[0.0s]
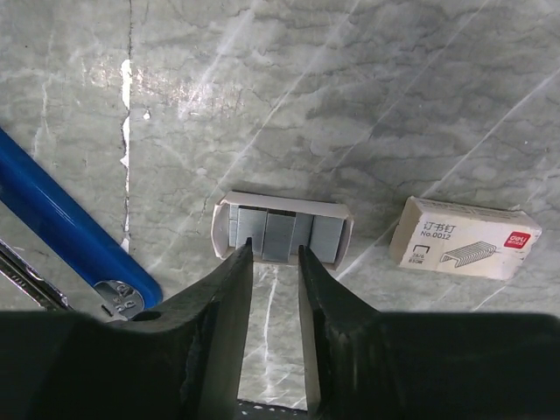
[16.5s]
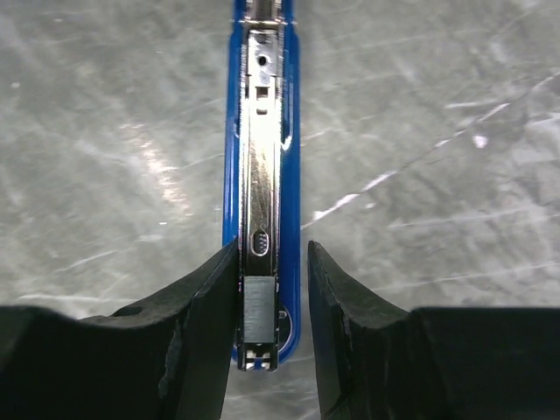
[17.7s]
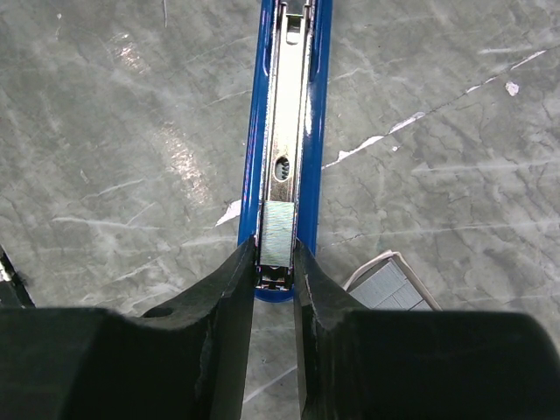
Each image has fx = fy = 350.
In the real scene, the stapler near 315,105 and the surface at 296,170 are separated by 3 cm, point to point.
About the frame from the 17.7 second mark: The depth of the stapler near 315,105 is 16 cm.
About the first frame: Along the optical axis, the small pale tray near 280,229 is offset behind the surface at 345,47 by 3 cm.
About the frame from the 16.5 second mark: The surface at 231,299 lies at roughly 12 cm from the camera.
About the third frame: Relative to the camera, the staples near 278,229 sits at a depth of 15 cm.
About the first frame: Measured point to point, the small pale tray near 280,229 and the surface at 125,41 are 9 cm apart.
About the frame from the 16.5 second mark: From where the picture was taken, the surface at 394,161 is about 16 cm away.
